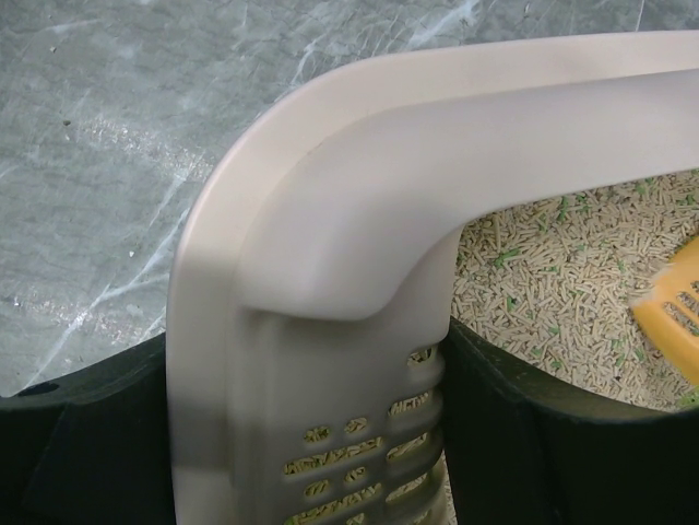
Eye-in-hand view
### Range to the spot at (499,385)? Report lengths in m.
about 0.083 m

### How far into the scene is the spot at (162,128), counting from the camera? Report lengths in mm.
about 218 mm

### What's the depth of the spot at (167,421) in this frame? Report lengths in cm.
about 9.8 cm

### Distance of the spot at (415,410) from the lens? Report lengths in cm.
about 11.2 cm

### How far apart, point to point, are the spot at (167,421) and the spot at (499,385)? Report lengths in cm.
about 7.4 cm

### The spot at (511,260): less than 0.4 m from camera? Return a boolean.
true

